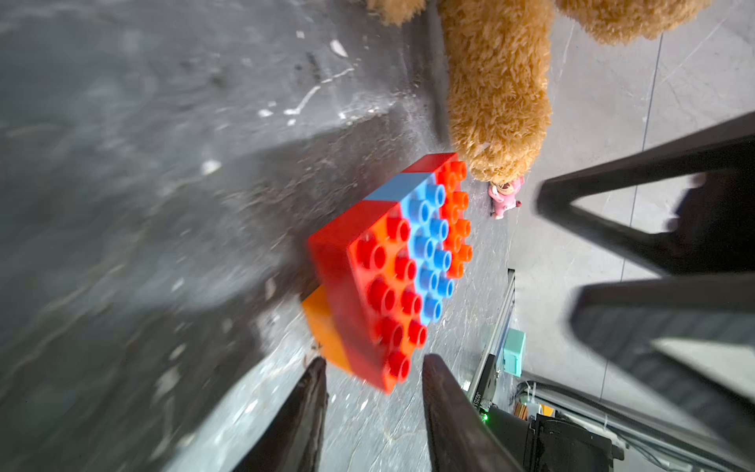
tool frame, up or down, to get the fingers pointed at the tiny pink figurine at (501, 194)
The gripper should go down.

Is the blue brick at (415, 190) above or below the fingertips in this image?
In the image, the blue brick at (415, 190) is above the fingertips.

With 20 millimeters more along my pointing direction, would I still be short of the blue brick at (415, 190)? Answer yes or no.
Yes

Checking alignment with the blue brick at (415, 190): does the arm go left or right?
Going by the photo, right.

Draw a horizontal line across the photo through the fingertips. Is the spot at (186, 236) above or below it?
The spot at (186, 236) appears above the fingertips in the photo.

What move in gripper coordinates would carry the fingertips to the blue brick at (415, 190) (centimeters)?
You'd move 1.5 centimeters to the right, 5.2 centimeters up and 3.8 centimeters forward.

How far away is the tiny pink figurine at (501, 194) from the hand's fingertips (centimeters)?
roughly 32.7 centimeters

